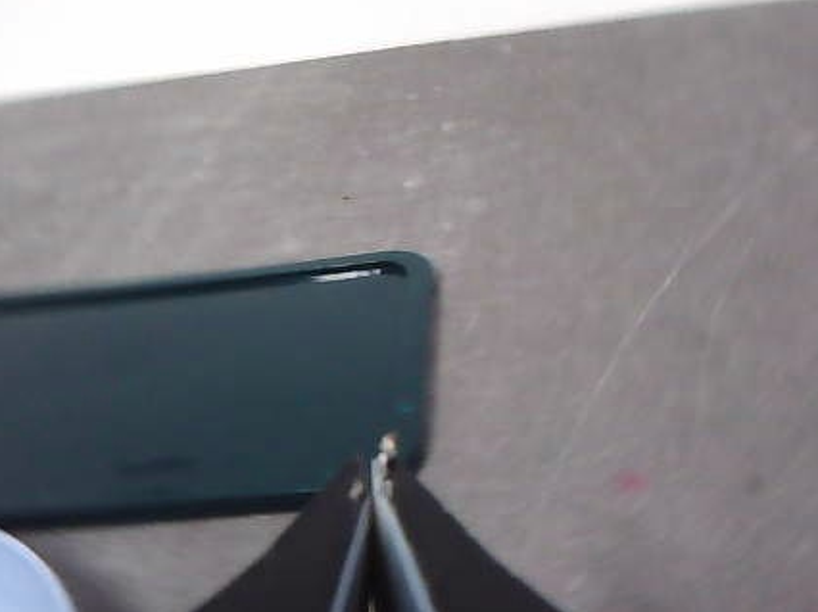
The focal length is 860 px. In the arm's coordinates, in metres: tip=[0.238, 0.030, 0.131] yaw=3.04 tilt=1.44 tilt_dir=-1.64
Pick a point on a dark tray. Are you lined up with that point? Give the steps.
Dark tray: at (156, 394)
Where the gripper would land if lowered straight down: below the picture
Offset right in the picture ≈ -0.111 m
Offset up in the picture ≈ 0.204 m
Picture right, in the arm's axes = (cos(yaw), sin(yaw)) = (cos(3.04), sin(3.04)) = (-0.995, 0.101)
Picture up, in the arm's axes = (-sin(yaw), cos(yaw)) = (-0.101, -0.995)
Move = offset right * picture right + offset up * picture up = -0.111 * (-0.995, 0.101) + 0.204 * (-0.101, -0.995) = (0.090, -0.214) m
Goal = tip + move = (0.238, 0.030) + (0.090, -0.214) = (0.328, -0.184) m
Distance to move = sqrt(0.090^2 + (-0.214)^2) = 0.232 m
Lined up (within 0.02 m)? 0.232 >= 0.02, so no
